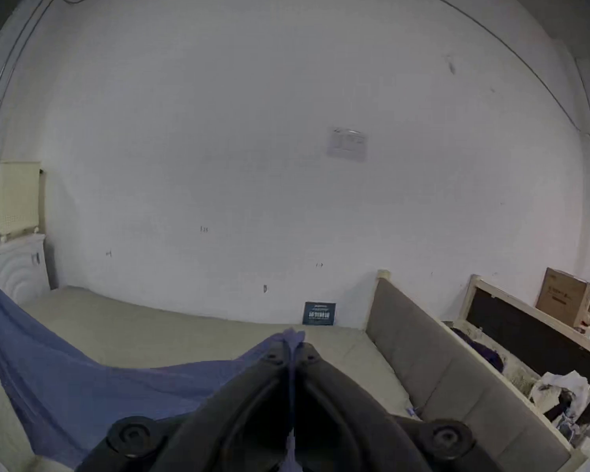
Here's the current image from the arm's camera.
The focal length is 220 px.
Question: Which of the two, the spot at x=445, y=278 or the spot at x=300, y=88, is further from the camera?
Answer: spot at x=445, y=278

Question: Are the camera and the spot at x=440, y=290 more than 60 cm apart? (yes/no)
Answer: yes

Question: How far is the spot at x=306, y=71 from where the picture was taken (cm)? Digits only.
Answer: 97.5

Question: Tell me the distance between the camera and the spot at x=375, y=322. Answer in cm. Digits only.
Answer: 103.4

